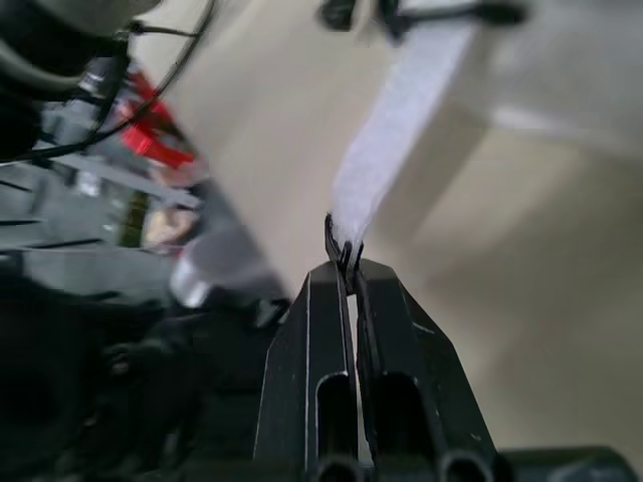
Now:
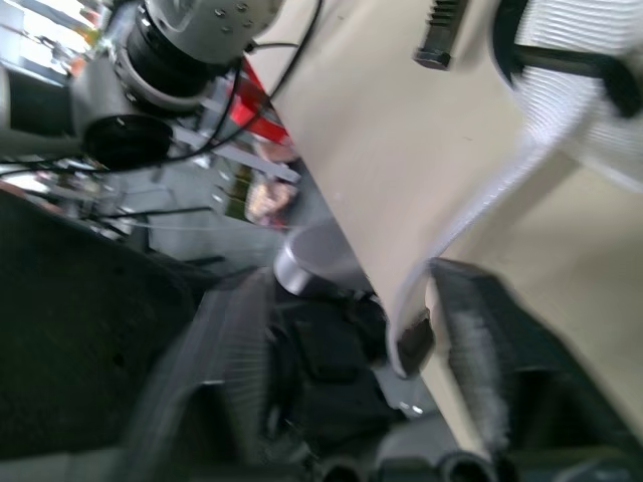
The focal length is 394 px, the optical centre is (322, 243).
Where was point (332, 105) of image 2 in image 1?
[228, 91]
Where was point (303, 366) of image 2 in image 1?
[205, 378]
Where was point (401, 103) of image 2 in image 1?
[298, 81]
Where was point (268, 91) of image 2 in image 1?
[160, 84]
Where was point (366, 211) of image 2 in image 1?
[265, 188]
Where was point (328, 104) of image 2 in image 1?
[224, 91]
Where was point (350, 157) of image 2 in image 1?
[248, 138]
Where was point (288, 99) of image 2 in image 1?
[182, 90]
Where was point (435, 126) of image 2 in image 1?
[331, 97]
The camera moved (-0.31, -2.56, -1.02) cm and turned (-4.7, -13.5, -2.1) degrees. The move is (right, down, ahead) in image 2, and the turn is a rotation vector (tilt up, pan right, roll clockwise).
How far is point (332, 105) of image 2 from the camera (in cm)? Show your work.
Same point in image 1: (228, 91)
Lens distortion: small
Without the rotation = (228, 91) rotated by (4.7, 13.5, 2.1) degrees = (327, 55)
Shift in y = 55 − 105 = -50 px
Pixels from centre = 55 − 243 = -188 px
Depth = (focal length × move down − pixels from centre × move ahead) ÷ shift = (394 × (-2.56) − (-188) × (-1.02)) ÷ (-50) = (-1008.64 − 191.76) ÷ (-50) = -1200.4 ÷ (-50) = 24.0 cm
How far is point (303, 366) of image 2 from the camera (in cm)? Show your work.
Same point in image 1: (205, 378)
Lens distortion: small
Without the rotation = (205, 378) rotated by (4.7, 13.5, 2.1) degrees = (299, 336)
Shift in y = 336 − 366 = -30 px
Pixels from centre = 336 − 243 = 93 px
Depth = (focal length × move down − pixels from centre × move ahead) ÷ shift = (394 × (-2.56) − 93 × (-1.02)) ÷ (-30) = (-1008.64 − (-94.86)) ÷ (-30) = -913.78 ÷ (-30) = 30.5 cm
